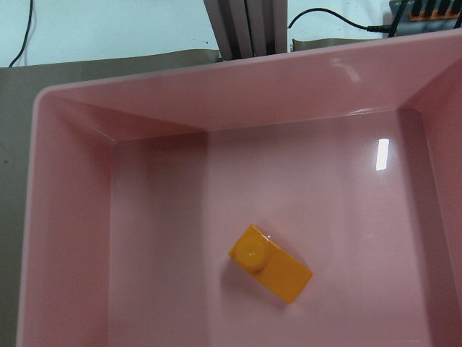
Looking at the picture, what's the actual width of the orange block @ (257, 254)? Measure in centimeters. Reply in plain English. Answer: The real-world width of the orange block @ (257, 254) is close to 3.0 cm.
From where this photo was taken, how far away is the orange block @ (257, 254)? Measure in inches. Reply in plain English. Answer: Relative to the camera, the orange block @ (257, 254) sits at a depth of 9.7 in.
